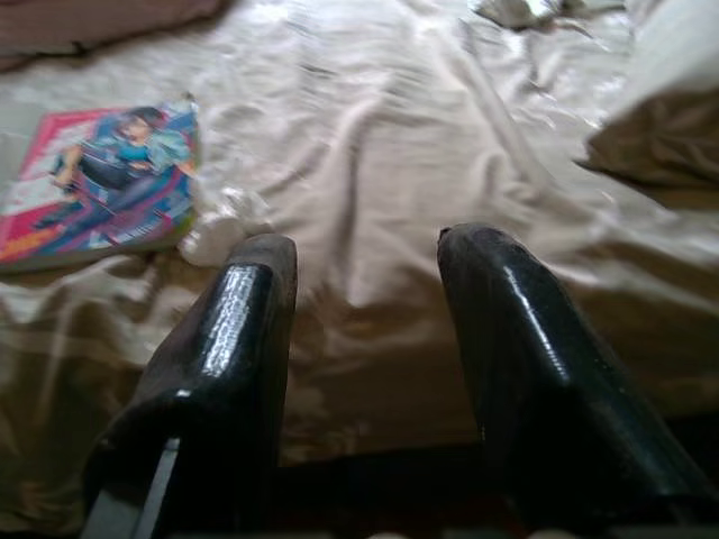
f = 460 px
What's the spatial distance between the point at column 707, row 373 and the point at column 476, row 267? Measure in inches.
~15.0in
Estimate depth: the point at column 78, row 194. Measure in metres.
~0.310m
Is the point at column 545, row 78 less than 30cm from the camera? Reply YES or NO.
NO
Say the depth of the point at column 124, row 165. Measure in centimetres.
~33.2cm
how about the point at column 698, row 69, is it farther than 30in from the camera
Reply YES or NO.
NO
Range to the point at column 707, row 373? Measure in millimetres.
~348mm
